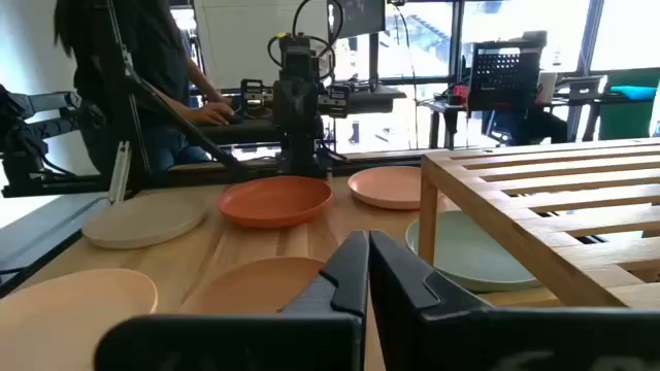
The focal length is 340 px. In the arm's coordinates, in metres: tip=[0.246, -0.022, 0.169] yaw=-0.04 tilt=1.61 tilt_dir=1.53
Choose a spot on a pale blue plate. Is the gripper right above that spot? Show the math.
Pale blue plate: at (475, 262)
Spot straight below the gripper: below the picture
Gap right in the picture: about 0.163 m
Gap up in the picture: about 0.276 m
Picture right, in the arm's axes = (cos(yaw), sin(yaw)) = (cos(-0.04), sin(-0.04)) = (0.999, -0.040)
Picture up, in the arm's axes = (-sin(yaw), cos(yaw)) = (0.040, 0.999)
Move = gap right * picture right + gap up * picture up = 0.163 * (0.999, -0.040) + 0.276 * (0.040, 0.999) = (0.174, 0.269) m
Target = tip + move = (0.246, -0.022) + (0.174, 0.269) = (0.420, 0.247) m
Distance to move = sqrt(0.174^2 + 0.269^2) = 0.320 m
Lined up (within 0.02 m)? 0.320 >= 0.02, so no
